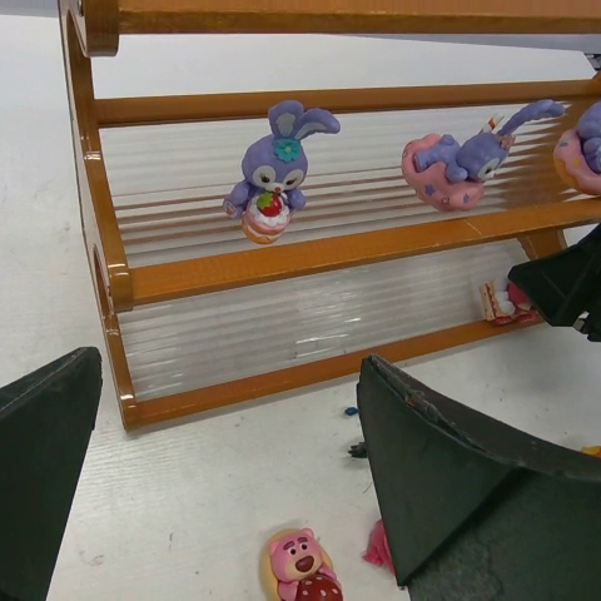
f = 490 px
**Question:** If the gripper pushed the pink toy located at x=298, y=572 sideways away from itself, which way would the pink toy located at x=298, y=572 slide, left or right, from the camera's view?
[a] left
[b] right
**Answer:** b

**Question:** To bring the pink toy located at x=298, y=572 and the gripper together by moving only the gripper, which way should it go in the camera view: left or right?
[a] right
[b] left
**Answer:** a

